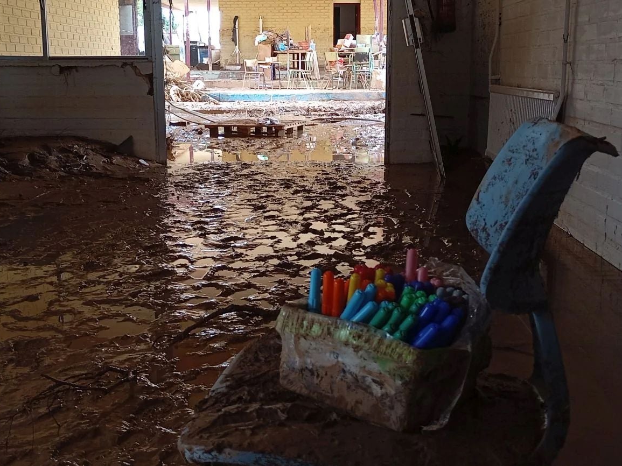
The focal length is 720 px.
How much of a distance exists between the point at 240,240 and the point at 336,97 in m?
13.5

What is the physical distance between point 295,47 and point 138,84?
626 inches

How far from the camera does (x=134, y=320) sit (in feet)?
10.7

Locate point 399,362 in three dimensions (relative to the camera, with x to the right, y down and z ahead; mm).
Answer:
(198, 289, 1603)

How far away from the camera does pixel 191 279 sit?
151 inches

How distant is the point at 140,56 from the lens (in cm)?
784

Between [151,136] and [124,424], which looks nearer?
[124,424]

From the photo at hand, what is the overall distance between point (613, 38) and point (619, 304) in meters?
1.68

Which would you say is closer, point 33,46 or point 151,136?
point 151,136

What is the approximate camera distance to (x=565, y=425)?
169 cm

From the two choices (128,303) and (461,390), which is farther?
(128,303)

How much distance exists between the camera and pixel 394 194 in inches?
250

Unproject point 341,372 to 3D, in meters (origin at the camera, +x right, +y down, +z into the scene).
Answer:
(0.07, 0.34, 1.73)

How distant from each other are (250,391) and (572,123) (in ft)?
12.4

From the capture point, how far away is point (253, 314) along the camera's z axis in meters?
3.33

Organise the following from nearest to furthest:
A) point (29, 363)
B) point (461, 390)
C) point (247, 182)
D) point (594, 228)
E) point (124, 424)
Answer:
point (461, 390) → point (124, 424) → point (29, 363) → point (594, 228) → point (247, 182)

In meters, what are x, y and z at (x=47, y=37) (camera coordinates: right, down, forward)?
(-2.95, -2.19, 7.99)

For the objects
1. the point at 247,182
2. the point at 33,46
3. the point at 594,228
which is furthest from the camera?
the point at 33,46

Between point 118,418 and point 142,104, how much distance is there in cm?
607

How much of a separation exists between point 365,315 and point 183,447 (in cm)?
52

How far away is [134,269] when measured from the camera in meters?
4.04

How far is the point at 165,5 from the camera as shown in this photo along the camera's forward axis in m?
17.9

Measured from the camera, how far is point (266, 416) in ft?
5.75
